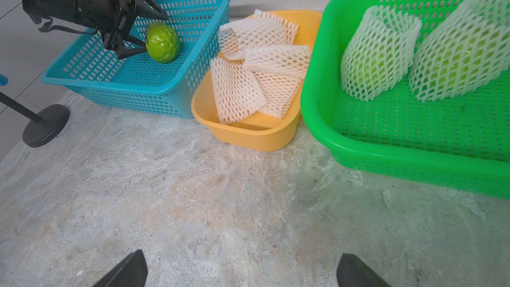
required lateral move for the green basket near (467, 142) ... right
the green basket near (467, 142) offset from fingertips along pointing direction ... 6.2 inches
